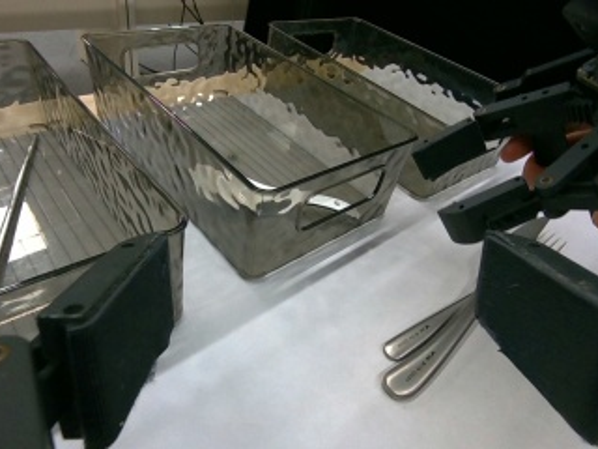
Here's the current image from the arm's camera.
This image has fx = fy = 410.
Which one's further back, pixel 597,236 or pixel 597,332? Pixel 597,236.
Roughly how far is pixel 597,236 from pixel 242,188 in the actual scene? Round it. Approx. 36 centimetres.
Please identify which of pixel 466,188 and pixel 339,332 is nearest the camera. Pixel 339,332.
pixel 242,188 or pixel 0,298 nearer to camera Pixel 0,298.
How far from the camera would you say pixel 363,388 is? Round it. Approx. 23 centimetres.
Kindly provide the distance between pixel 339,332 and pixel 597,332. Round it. Approx. 19 centimetres.
